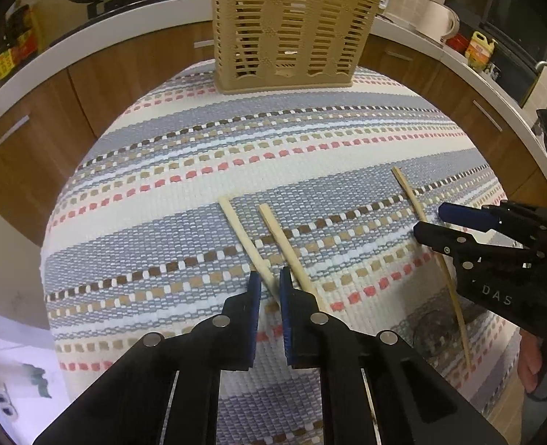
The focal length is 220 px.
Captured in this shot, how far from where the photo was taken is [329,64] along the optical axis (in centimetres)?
21.6

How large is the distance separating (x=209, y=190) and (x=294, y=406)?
0.508ft

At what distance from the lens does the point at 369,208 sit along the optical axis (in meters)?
0.16

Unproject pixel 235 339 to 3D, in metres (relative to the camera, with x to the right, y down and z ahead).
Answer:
(-0.013, 0.042, 0.071)

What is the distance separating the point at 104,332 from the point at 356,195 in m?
0.21

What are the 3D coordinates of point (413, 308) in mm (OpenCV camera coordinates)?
(101, 62, 130)

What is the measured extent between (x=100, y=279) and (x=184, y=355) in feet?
0.35

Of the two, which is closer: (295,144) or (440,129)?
(295,144)

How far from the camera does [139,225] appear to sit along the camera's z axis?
0.14 m

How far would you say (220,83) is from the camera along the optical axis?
210 mm

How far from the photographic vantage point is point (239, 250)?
0.14 metres

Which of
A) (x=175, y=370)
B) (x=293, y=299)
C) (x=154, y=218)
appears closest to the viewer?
(x=175, y=370)

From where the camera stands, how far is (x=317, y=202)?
0.16 meters

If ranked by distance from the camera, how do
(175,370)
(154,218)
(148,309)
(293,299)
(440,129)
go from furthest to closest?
(440,129) > (154,218) > (148,309) > (293,299) > (175,370)

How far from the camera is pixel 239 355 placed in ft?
0.21

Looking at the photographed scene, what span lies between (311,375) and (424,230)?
0.13 meters

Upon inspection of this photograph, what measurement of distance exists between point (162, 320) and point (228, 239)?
6.7cm

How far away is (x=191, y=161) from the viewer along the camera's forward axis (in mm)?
169

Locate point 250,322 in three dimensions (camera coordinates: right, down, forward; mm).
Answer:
(-9, 38, 79)

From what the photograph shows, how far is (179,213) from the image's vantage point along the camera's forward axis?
147 mm

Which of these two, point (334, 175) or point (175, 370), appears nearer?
point (175, 370)

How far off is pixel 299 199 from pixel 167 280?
0.350ft
